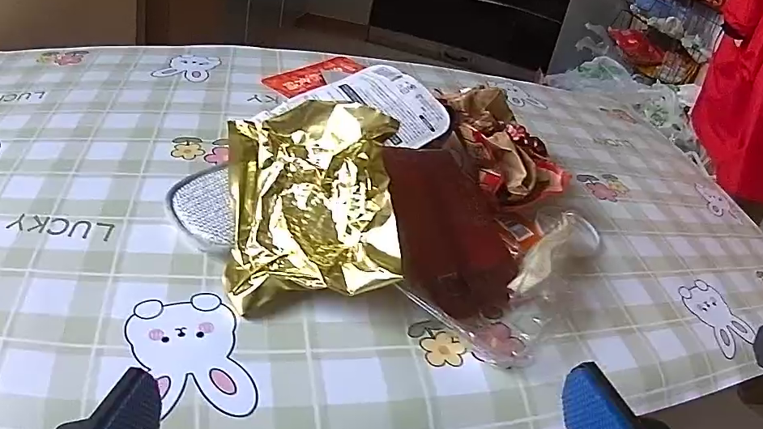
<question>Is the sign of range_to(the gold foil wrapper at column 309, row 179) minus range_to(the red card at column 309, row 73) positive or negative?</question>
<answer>negative</answer>
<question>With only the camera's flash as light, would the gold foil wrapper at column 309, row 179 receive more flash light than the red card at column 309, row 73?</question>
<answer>yes</answer>
